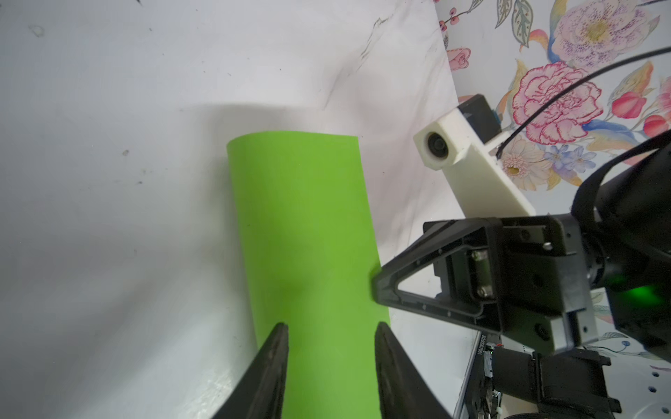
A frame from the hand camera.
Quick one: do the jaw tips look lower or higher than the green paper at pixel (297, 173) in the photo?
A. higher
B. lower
B

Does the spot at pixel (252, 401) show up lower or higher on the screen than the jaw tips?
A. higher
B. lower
B

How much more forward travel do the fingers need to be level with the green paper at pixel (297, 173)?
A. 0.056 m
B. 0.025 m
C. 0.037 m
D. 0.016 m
A

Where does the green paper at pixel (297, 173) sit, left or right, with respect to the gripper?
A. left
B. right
A

